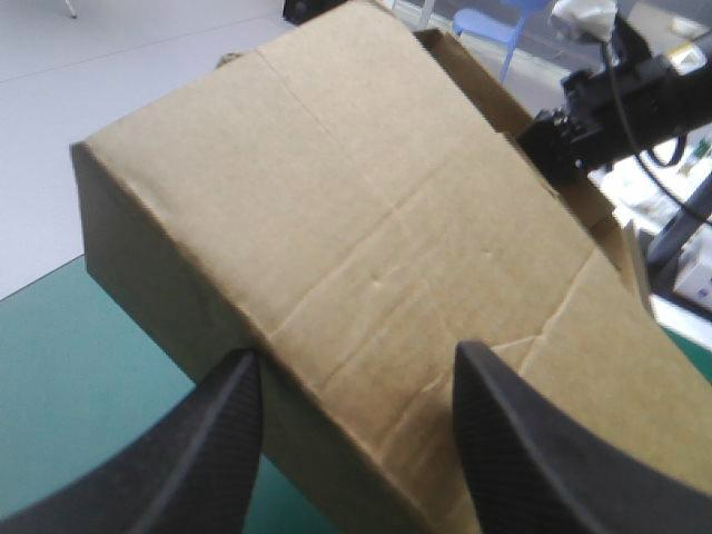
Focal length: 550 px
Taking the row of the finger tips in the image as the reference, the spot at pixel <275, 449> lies below it.
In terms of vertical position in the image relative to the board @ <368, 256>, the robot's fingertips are further down.
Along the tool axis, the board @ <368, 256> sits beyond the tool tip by 2.5cm.
